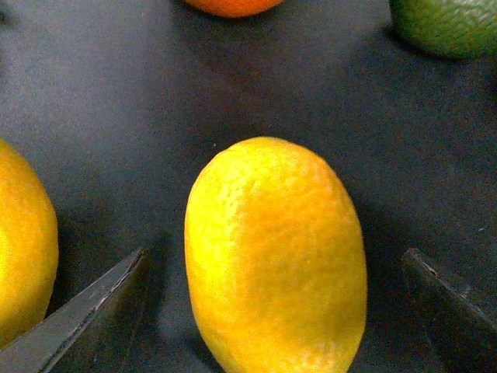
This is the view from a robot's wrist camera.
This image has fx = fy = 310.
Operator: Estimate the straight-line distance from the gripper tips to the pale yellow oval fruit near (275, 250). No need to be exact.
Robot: 1 inch
